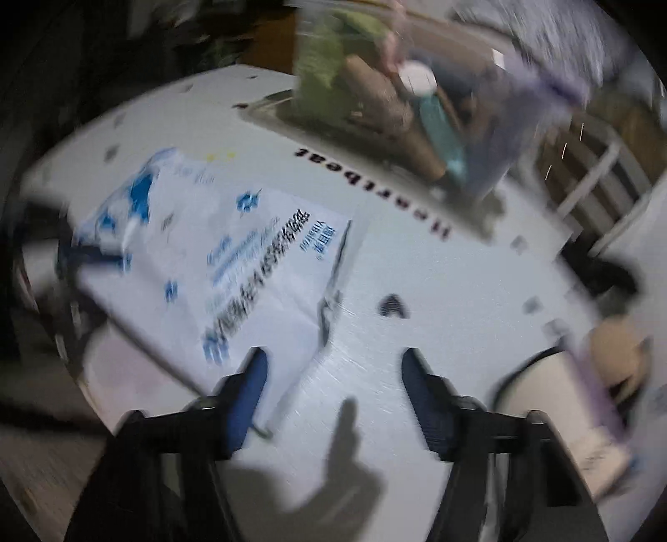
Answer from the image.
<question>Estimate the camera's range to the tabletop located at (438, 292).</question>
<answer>23.7 centimeters</answer>
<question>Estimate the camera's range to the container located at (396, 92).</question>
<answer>24.8 centimeters</answer>
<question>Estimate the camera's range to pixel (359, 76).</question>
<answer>24.2 centimeters</answer>
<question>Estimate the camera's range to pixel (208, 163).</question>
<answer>25.3 centimeters</answer>
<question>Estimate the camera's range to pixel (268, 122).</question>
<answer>33.2 centimeters</answer>
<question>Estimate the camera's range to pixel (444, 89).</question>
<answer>21.0 centimeters</answer>
